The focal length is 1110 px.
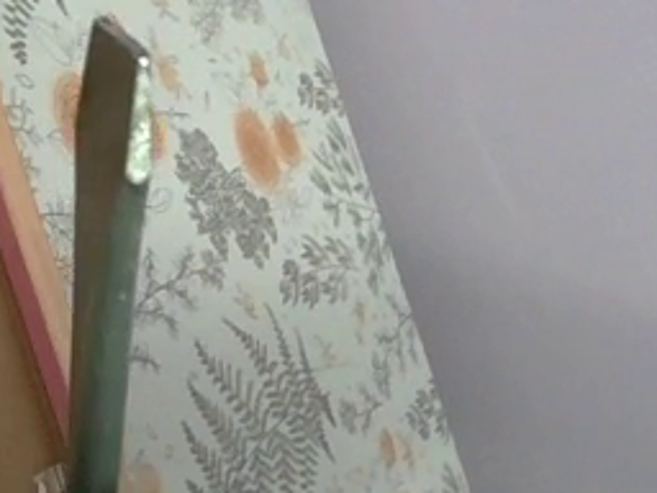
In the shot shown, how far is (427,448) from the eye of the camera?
2.057 feet

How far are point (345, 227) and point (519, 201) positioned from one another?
0.13m

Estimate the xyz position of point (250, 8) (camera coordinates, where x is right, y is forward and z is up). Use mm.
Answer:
(-43, 588, 126)

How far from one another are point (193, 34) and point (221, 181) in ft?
0.24

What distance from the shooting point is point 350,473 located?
521 mm

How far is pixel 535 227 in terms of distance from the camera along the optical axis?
68.9 cm

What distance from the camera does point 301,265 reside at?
545 mm

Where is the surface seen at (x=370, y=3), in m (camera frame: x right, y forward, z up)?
(0.024, 0.712, 0.154)

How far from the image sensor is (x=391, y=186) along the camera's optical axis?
2.341ft

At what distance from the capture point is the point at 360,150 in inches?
28.30

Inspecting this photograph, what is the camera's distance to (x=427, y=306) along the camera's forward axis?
2.336ft

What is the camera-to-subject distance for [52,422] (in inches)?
12.36

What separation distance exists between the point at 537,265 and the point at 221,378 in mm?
303

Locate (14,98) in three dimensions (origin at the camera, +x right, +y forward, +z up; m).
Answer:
(-0.106, 0.362, 0.050)

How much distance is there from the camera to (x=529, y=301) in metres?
0.69
